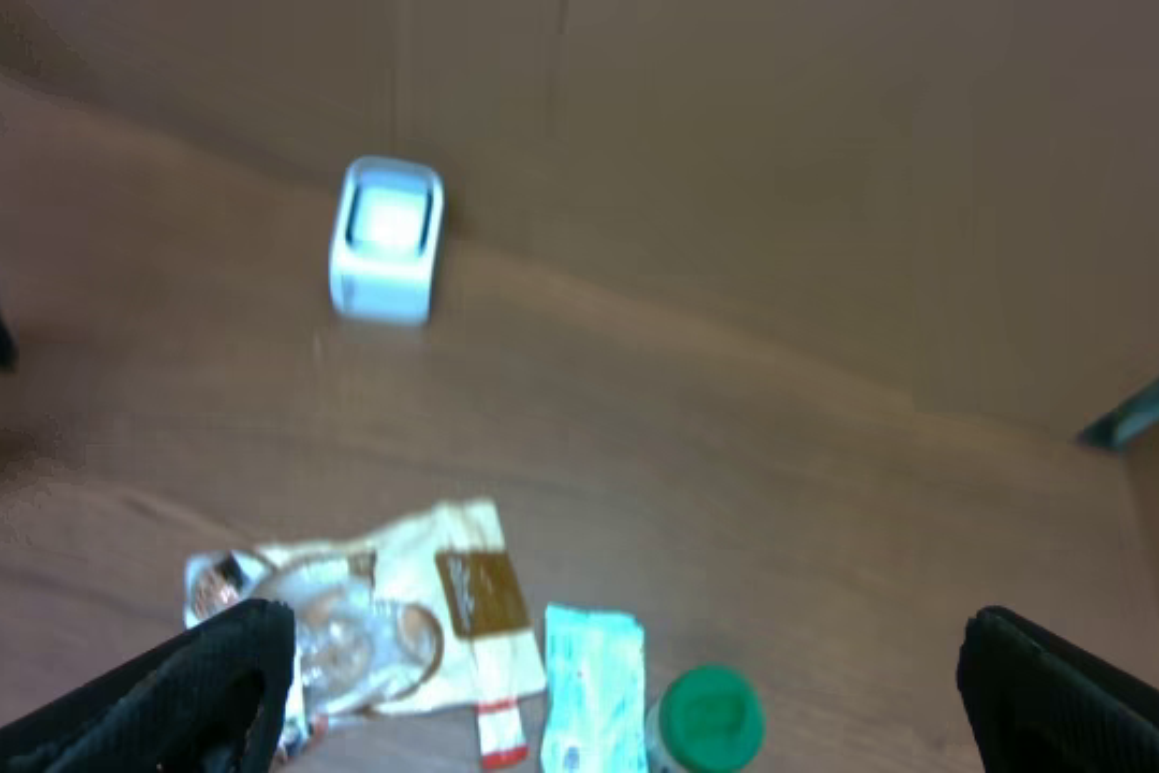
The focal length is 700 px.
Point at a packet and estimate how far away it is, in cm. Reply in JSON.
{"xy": [415, 645], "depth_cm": 49.5}
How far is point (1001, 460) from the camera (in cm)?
75.3
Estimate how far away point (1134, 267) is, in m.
0.602
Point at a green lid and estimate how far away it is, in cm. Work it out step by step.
Pixel: (711, 707)
Edge pixels: (659, 719), (763, 719)
Apparent size = 763 − 659 = 104 px
Physical size ≈ 7.0 cm
Depth = focal length × physical size ÷ apparent size = 700 × 7.0 ÷ 104 = 47.1 cm
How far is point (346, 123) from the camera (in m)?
0.698
